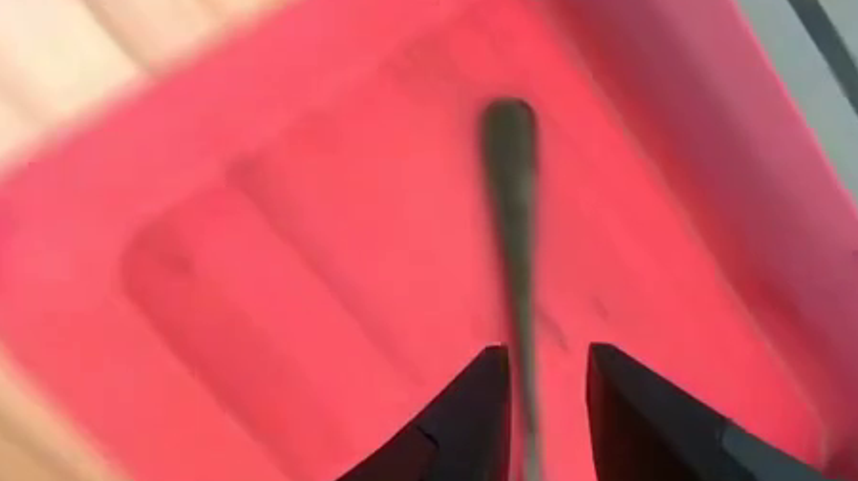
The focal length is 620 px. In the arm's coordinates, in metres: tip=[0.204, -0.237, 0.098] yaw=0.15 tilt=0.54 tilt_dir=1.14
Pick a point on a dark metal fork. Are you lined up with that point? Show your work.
Dark metal fork: at (509, 241)
Going straight down, the gripper lands at: (432, 339)
Offset right in the picture: about 0.025 m
Offset up in the picture: about 0.034 m
Picture right, in the arm's axes = (cos(yaw), sin(yaw)) = (cos(0.15), sin(0.15)) = (0.989, 0.149)
Picture up, in the arm's axes = (-sin(yaw), cos(yaw)) = (-0.149, 0.989)
Move = offset right * picture right + offset up * picture up = 0.025 * (0.989, 0.149) + 0.034 * (-0.149, 0.989) = (0.020, 0.037) m
Goal = tip + move = (0.204, -0.237) + (0.020, 0.037) = (0.224, -0.200) m
Length of the move = sqrt(0.020^2 + 0.037^2) = 0.042 m
Lined up (within 0.02 m)? 0.042 >= 0.02, so no
